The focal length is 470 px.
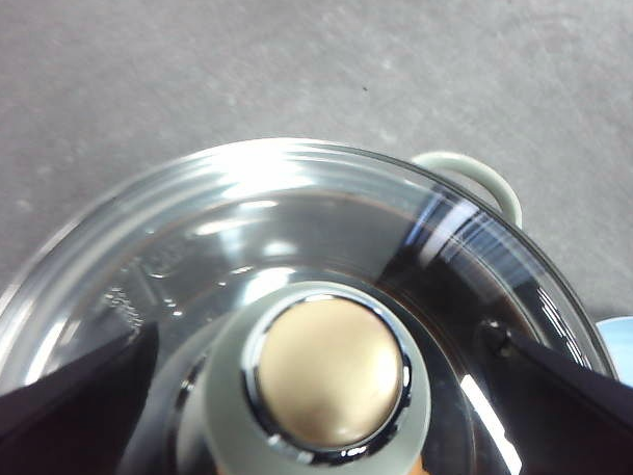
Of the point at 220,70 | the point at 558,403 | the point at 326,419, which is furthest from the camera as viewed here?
the point at 220,70

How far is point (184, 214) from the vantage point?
0.21 meters

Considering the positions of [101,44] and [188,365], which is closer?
[188,365]

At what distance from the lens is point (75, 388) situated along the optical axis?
93 mm

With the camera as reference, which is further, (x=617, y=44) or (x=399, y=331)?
(x=617, y=44)

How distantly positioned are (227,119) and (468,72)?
23.9cm

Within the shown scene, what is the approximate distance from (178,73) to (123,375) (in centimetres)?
36.8

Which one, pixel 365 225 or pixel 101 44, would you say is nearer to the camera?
pixel 365 225

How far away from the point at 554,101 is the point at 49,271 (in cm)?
45.0

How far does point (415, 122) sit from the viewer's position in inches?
16.69

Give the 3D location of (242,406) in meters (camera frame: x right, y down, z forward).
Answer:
(-0.020, 0.046, 0.129)

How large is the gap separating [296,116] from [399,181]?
0.680 ft

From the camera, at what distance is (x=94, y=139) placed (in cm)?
37.9

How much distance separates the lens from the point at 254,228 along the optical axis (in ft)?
0.76

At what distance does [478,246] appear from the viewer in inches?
8.74

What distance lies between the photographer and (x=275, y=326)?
13.1 centimetres

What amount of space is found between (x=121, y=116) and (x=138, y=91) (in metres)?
0.03

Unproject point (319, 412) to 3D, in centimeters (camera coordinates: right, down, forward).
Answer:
(0.1, 4.5, 12.2)

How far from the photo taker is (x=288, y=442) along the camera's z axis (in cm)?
12.1

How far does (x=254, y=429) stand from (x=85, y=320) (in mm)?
96

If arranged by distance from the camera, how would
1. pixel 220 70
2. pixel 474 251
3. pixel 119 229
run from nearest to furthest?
1. pixel 119 229
2. pixel 474 251
3. pixel 220 70

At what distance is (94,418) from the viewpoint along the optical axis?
0.10m

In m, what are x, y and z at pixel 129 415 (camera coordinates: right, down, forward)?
(-0.045, 0.042, 0.113)
